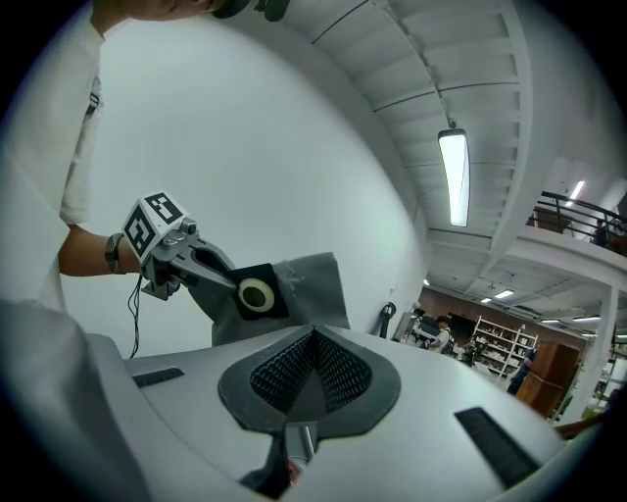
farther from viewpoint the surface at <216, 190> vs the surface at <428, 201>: surface at <428, 201>
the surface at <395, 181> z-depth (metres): 1.210
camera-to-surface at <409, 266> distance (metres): 1.876
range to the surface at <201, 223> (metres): 0.456
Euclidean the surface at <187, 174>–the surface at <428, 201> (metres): 2.354
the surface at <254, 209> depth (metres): 0.567
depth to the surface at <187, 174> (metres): 0.387
